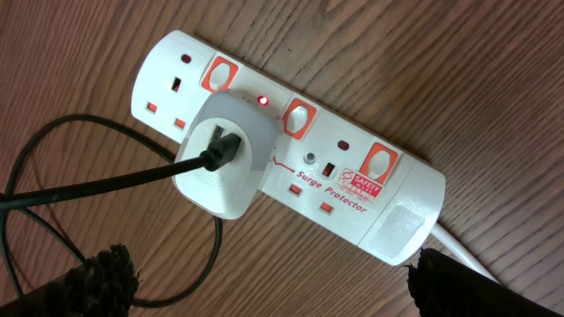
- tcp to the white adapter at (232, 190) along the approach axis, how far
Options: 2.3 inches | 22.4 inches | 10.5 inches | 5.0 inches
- 2.3 inches
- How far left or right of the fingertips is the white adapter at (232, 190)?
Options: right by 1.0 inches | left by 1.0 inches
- left by 1.0 inches
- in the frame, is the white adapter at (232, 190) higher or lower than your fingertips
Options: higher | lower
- higher
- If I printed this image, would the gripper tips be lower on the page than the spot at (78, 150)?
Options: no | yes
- yes
